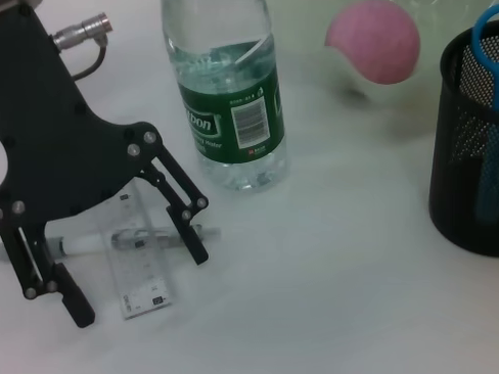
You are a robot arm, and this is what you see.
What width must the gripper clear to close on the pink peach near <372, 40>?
2.5 in wide.
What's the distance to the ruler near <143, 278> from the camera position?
14.1 in from the camera.
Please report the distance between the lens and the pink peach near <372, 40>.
About 16.5 in.
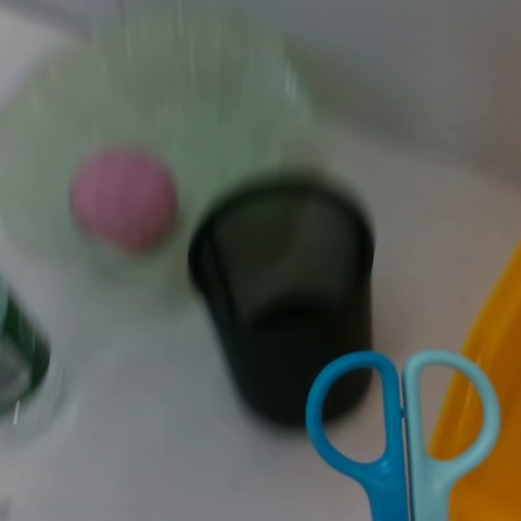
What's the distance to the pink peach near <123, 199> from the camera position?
15.4 in from the camera.
